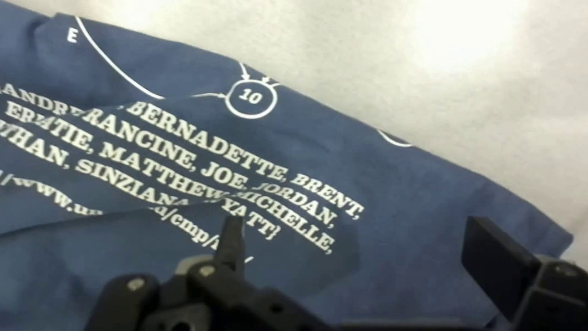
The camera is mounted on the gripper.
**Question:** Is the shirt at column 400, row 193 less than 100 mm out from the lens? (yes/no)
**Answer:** No.

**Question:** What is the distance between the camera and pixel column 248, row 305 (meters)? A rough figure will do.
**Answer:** 0.09 m.

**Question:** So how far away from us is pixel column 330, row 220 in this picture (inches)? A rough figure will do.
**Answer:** 11 in.

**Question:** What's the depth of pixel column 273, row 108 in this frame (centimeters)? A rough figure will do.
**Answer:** 25 cm.

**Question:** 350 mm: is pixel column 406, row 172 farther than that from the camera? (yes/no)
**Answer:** No.

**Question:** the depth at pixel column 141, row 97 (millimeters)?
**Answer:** 252 mm.

